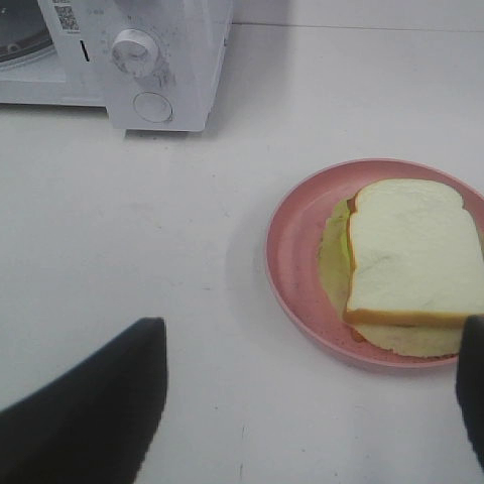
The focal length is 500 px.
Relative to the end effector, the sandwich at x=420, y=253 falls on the right.
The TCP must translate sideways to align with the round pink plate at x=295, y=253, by 1.0 centimetres to the left.
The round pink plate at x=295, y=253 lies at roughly 42.8 centimetres from the camera.
